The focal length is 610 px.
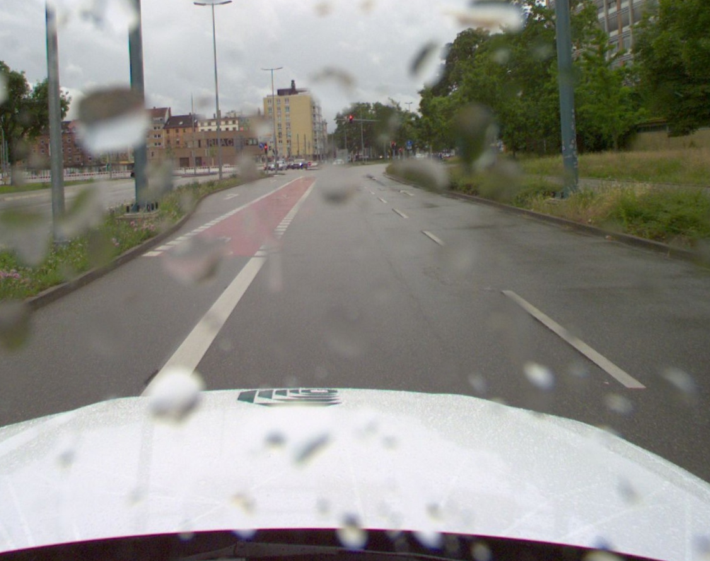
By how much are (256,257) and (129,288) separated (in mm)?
2608

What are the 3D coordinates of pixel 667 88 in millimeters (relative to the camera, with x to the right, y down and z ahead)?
(13900, -8640, 28362)

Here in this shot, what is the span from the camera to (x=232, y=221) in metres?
15.9

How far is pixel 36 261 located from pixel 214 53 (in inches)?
1340

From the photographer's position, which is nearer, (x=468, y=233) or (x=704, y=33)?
(x=704, y=33)

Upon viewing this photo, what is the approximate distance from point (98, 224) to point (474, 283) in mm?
8404

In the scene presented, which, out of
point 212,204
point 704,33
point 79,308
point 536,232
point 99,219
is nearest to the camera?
point 79,308

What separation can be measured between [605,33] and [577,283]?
107 feet

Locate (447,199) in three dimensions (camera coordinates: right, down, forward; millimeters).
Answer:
(3273, -2998, 22959)

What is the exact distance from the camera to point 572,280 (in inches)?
306

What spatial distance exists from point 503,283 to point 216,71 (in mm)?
35606

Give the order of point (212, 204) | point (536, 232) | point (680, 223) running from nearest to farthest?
point (680, 223)
point (536, 232)
point (212, 204)

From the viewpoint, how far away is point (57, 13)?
29.8 feet

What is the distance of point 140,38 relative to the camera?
13789mm

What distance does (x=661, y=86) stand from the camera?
2882 cm

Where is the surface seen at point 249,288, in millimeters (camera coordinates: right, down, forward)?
(-1313, 79, 7486)

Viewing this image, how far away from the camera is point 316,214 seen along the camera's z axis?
17.6 meters

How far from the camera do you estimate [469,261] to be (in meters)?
9.13

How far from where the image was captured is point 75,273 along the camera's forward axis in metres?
7.61

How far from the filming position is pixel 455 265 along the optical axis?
8.91 metres

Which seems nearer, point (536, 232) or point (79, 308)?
point (79, 308)

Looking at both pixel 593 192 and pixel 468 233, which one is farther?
pixel 593 192

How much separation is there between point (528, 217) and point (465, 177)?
10.8m
